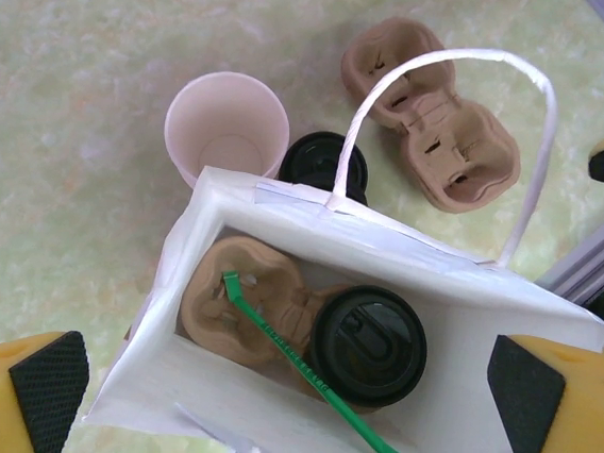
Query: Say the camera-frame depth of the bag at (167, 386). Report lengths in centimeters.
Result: 22.5 cm.
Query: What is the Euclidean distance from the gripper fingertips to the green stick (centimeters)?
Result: 32.5 cm.
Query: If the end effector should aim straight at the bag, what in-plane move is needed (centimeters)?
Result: Left by 6.5 cm / down by 12.7 cm.
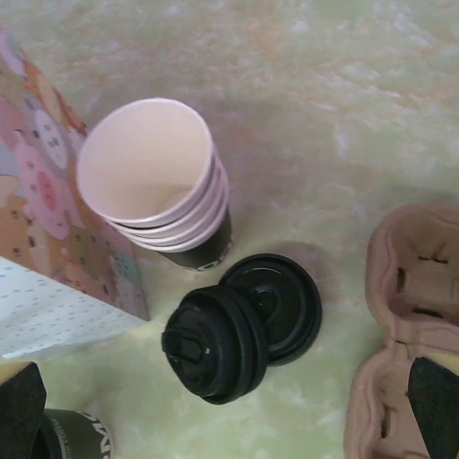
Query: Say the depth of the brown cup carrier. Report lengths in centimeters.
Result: 30.1 cm.
